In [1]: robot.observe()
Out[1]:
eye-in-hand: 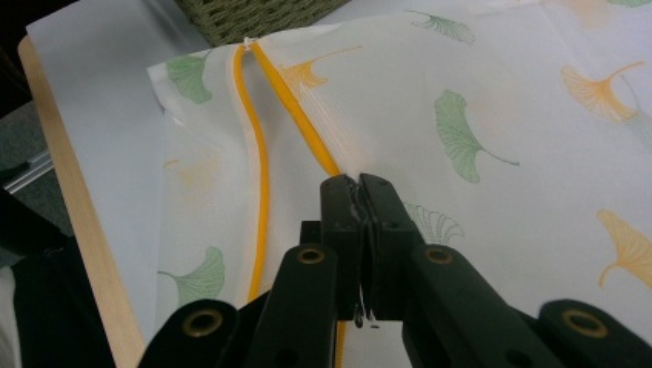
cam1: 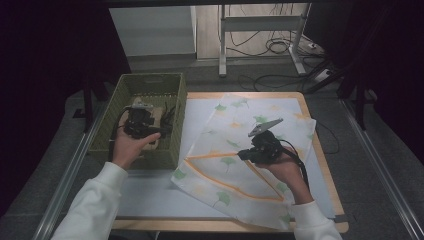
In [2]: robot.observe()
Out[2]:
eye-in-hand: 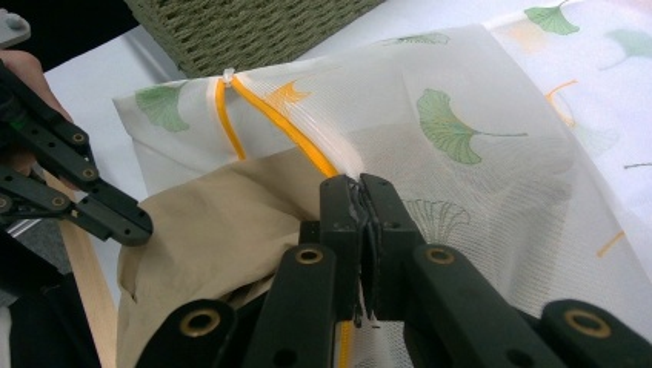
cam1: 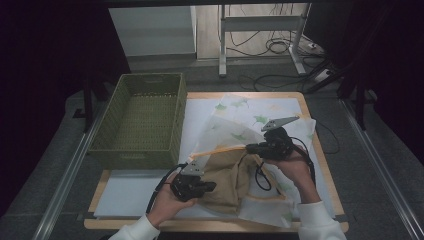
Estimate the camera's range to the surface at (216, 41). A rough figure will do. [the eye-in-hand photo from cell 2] 11 inches
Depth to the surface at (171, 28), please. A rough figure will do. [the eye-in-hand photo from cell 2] 10 inches
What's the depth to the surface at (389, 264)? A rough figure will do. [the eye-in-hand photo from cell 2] 3 inches
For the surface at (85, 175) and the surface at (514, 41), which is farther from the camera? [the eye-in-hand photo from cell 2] The surface at (514, 41)
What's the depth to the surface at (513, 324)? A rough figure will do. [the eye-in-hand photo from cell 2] 2 inches
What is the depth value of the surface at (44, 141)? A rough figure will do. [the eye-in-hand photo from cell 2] 7 inches
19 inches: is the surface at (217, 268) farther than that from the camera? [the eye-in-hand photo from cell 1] No
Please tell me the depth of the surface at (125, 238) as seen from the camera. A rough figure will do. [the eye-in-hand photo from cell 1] 10 inches
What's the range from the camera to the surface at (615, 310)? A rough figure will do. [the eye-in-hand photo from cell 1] 7 inches
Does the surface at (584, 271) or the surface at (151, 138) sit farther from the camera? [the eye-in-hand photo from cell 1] The surface at (151, 138)
